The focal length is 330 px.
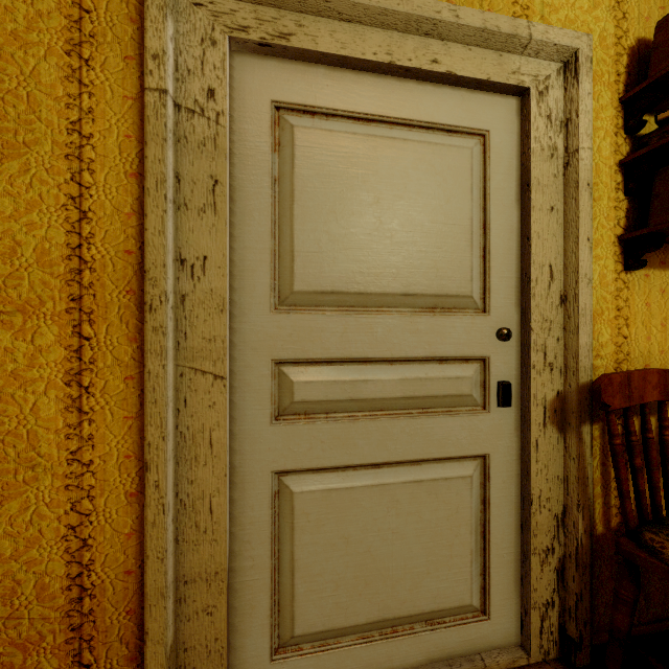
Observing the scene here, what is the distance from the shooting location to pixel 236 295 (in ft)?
3.58

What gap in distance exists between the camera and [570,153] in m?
1.26

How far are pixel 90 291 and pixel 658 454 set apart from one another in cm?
217

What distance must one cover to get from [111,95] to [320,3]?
0.71m

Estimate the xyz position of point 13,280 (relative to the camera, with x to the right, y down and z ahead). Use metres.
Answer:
(-0.89, -0.15, 0.92)

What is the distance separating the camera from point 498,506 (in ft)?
4.22

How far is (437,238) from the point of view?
4.05 ft

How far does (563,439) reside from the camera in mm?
1284

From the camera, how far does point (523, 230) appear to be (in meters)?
1.29

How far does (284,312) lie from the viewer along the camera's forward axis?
1.13 m

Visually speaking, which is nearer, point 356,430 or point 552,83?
point 356,430

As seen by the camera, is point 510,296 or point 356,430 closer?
point 356,430

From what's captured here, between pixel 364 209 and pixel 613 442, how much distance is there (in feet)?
3.76

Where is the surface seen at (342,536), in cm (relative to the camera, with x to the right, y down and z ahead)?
(3, 70, 116)

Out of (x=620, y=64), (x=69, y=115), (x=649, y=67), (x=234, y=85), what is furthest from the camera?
(x=620, y=64)

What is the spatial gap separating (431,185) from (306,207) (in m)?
0.47

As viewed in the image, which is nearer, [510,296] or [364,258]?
[364,258]

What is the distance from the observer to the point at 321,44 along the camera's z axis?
1.10 metres

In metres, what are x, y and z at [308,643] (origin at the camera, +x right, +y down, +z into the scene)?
(-0.09, 1.07, 1.16)

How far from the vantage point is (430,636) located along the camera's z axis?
1.23 m

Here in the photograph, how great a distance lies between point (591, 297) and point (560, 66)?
2.94 feet

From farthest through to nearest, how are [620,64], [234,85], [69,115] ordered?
[620,64]
[234,85]
[69,115]

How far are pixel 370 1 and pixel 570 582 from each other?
2.16 meters
